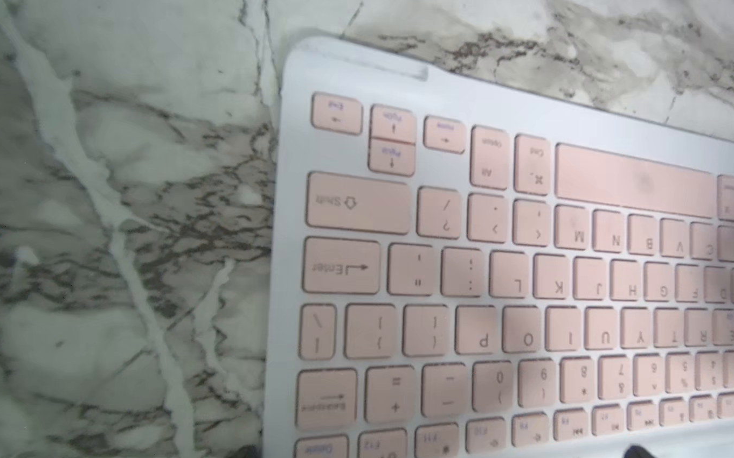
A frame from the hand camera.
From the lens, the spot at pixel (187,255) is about 9.9 centimeters away.
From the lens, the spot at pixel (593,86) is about 12.5 centimeters away.
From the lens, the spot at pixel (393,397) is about 10.0 centimeters away.
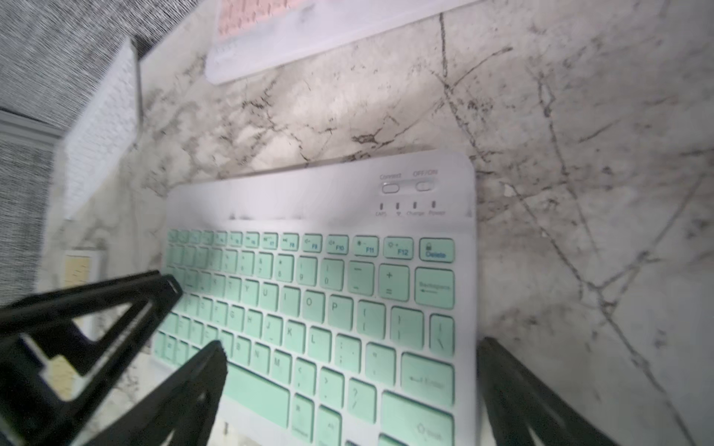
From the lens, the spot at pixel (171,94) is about 27.3 centimeters away.
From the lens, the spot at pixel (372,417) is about 10.8 centimeters away.
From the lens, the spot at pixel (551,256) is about 9.2 centimeters away.
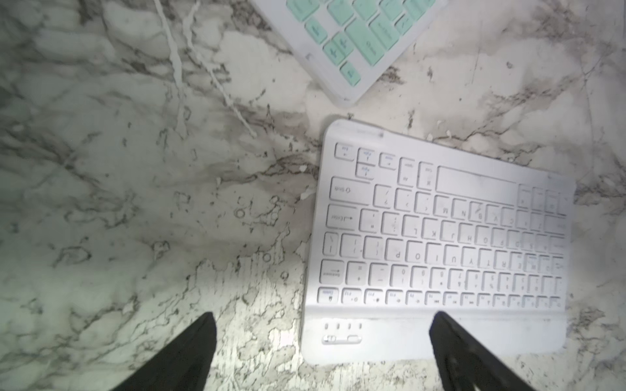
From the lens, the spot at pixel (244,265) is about 13.2 centimeters away.
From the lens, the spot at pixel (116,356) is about 11.5 centimeters away.
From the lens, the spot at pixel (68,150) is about 11.0 centimeters away.
